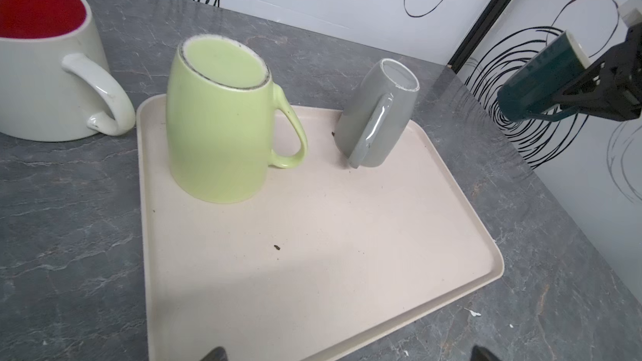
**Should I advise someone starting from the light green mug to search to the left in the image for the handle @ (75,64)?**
yes

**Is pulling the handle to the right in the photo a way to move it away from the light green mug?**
no

